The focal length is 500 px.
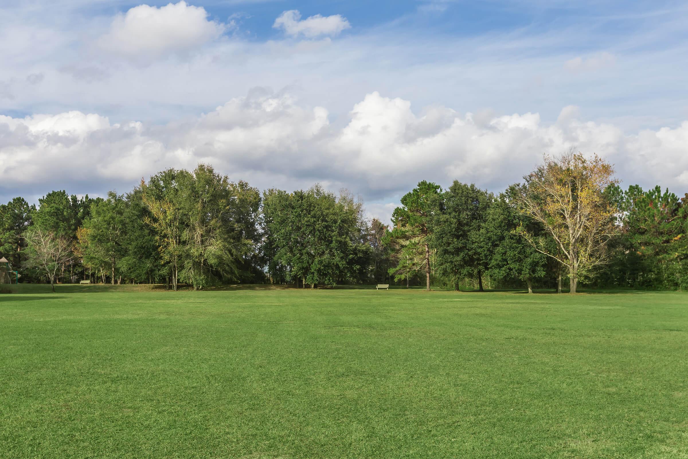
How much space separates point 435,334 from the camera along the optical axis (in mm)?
14594

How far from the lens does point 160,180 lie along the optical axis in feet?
200

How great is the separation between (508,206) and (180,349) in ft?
135

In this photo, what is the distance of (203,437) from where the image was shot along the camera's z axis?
5.63 meters

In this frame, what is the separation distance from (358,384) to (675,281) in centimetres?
5797

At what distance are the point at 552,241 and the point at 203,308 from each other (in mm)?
33647

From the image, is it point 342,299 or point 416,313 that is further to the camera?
point 342,299

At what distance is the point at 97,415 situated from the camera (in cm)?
642

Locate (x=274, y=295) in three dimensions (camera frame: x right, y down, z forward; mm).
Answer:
(-5881, 5541, 42719)

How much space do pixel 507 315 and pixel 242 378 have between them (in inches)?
618

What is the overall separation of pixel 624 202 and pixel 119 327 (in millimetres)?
60200

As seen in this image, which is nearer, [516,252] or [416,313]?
[416,313]

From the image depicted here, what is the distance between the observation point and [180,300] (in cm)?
3325

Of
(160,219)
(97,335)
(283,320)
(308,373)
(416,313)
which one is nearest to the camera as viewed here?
(308,373)

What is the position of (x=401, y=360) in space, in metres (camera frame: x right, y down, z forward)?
(1.18, 2.68, 10.36)

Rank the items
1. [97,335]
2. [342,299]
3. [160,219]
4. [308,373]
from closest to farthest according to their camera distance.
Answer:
[308,373], [97,335], [342,299], [160,219]

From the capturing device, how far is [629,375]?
902 cm

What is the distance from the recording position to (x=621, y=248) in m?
53.1

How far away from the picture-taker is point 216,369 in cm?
928

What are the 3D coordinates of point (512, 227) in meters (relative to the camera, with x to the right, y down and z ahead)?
(15.75, -0.15, 47.22)

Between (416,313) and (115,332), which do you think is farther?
(416,313)

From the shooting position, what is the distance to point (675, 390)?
7.86 meters

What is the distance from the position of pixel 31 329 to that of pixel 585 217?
133 ft
